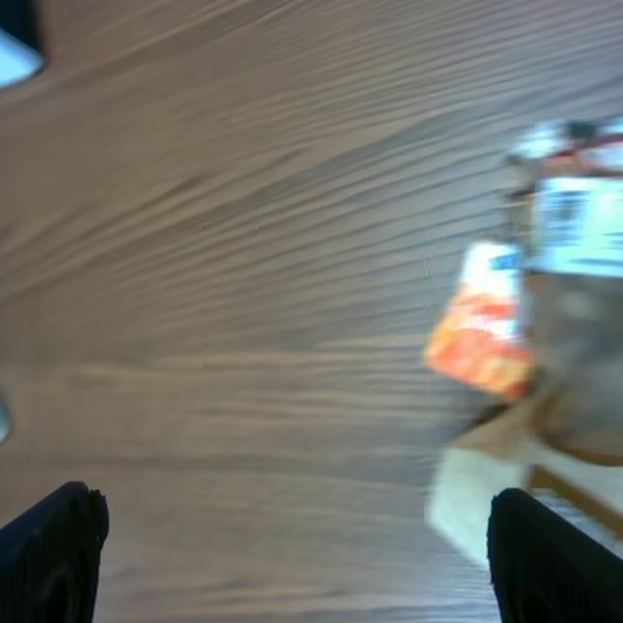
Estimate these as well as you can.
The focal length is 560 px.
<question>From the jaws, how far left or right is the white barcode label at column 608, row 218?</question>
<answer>right by 11.5 centimetres</answer>
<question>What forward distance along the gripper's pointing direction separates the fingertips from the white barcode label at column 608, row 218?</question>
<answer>14.0 centimetres</answer>
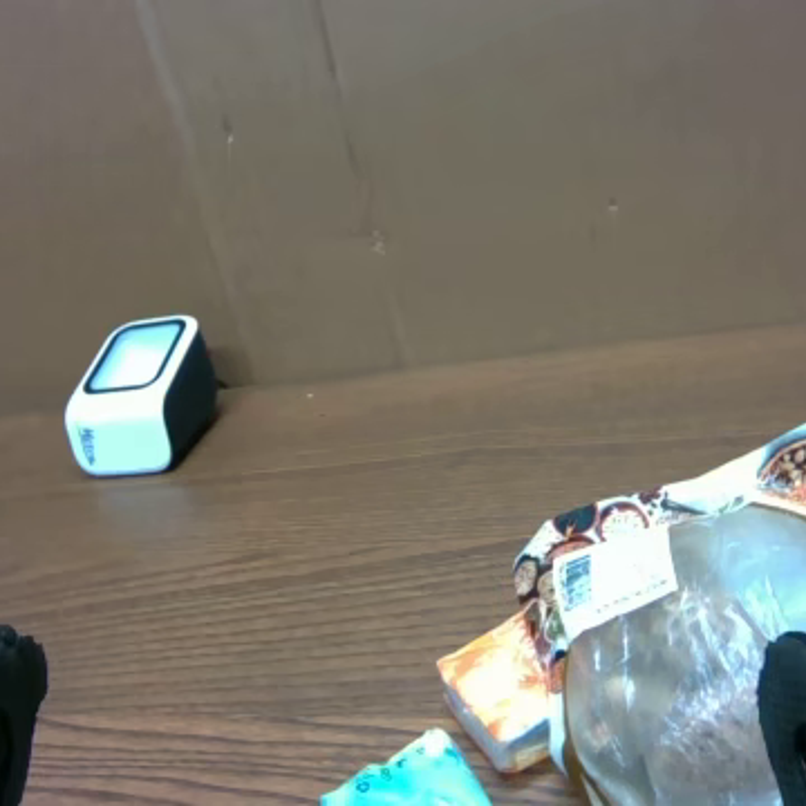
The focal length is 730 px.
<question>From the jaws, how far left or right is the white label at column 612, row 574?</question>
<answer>right by 7.1 centimetres</answer>
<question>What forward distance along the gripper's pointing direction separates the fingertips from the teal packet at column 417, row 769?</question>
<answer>10.6 centimetres</answer>
